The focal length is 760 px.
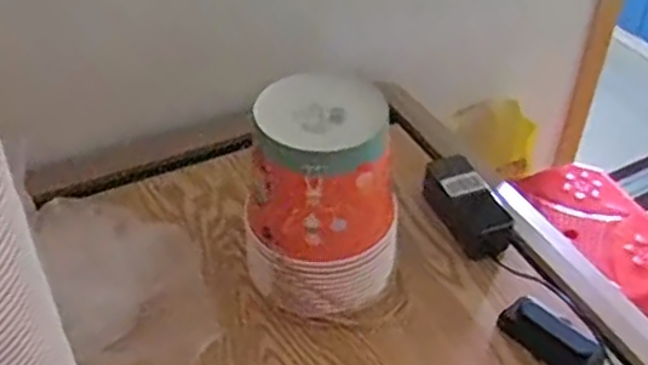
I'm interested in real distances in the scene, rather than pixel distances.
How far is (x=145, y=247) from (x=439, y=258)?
32.9cm

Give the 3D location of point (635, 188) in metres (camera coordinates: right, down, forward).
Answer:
(0.924, 0.018, 2.259)

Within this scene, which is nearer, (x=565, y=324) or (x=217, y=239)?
(x=565, y=324)

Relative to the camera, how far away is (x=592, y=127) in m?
2.496

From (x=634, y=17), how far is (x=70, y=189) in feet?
6.715

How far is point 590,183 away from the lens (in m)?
1.210

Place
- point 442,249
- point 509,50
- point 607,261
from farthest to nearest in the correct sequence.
point 509,50, point 607,261, point 442,249

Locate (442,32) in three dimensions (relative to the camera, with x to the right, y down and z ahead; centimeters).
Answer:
(25.9, -32.7, 166.1)

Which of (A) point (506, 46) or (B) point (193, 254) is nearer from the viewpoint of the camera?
(B) point (193, 254)

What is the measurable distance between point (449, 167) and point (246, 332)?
31.2 cm

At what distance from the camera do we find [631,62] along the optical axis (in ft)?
7.915

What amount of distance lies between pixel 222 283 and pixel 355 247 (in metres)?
0.162

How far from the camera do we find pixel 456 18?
5.362ft

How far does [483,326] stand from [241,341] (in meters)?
0.257

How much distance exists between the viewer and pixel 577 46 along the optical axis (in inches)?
62.30

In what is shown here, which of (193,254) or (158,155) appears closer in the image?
(193,254)

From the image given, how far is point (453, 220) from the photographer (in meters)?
0.888

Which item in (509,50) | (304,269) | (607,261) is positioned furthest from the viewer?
(509,50)

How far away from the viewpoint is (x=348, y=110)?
2.401ft

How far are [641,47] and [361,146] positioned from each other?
2.032 m

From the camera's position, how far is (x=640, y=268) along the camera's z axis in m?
1.099

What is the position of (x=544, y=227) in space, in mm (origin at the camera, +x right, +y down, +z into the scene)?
(268, 55, 923)

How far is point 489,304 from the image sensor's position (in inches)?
32.55
